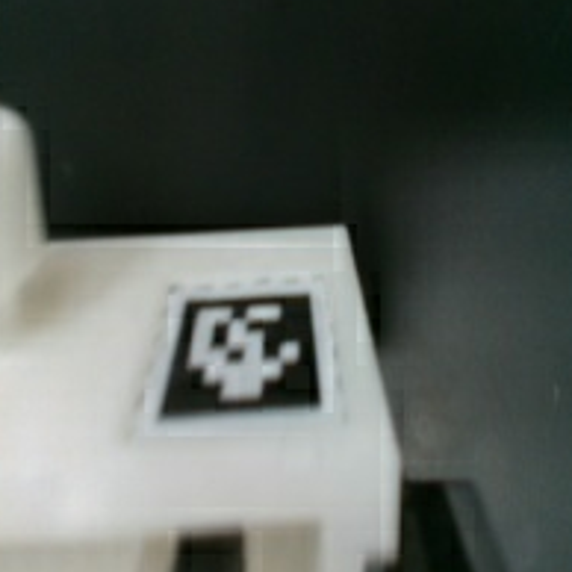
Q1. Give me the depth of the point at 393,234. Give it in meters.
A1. about 0.090 m

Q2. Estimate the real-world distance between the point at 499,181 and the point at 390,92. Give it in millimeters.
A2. about 24 mm

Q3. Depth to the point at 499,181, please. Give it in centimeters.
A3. about 8.8 cm

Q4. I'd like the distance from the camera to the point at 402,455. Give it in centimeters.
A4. about 10.2 cm

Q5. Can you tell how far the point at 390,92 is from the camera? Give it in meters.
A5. about 0.084 m

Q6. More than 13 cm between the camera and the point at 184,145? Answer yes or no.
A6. no

